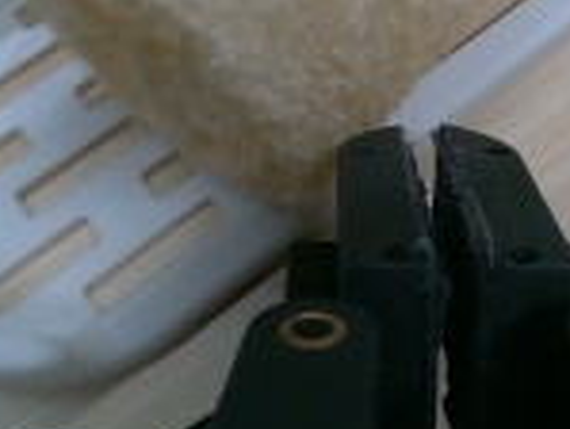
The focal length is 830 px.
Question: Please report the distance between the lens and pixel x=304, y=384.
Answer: 6.5cm

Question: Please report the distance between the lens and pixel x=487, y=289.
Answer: 7.4cm

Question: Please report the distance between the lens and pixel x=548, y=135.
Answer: 12.7cm

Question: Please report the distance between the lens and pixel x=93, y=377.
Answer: 11.8cm

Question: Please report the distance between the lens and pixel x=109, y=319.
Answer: 12.0cm

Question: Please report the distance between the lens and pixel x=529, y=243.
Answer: 7.6cm

